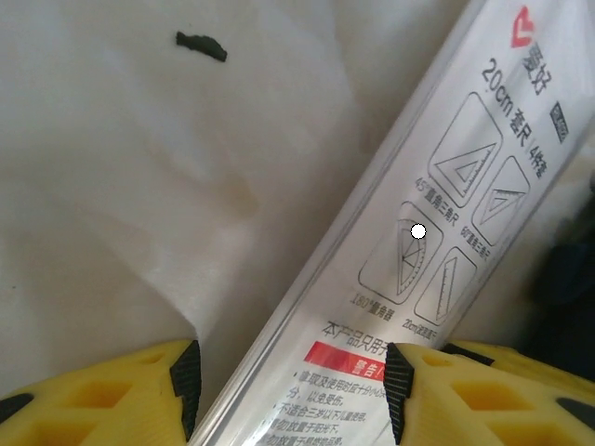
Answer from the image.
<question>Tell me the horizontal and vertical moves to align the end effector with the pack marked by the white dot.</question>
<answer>3.4 cm to the right / 2.7 cm up</answer>
